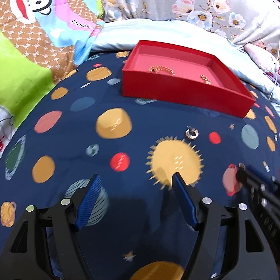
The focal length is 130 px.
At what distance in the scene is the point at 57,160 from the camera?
134mm

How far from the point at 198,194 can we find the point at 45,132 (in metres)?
0.200

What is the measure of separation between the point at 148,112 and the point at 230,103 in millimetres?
146

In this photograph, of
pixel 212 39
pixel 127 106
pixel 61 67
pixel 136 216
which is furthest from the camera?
pixel 212 39

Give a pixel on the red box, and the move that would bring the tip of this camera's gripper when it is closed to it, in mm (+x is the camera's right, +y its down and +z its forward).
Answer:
[178, 94], offset (64, -104, 60)

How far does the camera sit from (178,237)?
9.9 cm

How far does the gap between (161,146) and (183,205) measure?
0.279 ft

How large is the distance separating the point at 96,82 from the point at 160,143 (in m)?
0.179

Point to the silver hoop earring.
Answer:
(191, 134)

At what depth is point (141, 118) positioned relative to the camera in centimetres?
18.1

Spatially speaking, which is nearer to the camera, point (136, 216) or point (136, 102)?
point (136, 216)

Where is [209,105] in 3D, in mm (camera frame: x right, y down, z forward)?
(117, -58, 195)

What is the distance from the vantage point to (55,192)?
4.47 inches

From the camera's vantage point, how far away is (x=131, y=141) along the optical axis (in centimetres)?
15.9

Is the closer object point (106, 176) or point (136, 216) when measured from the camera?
point (136, 216)

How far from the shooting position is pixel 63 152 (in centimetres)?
14.1

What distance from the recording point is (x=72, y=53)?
0.880 ft

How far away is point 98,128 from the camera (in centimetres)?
16.6

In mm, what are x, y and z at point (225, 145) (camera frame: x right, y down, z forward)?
(125, 8, 166)
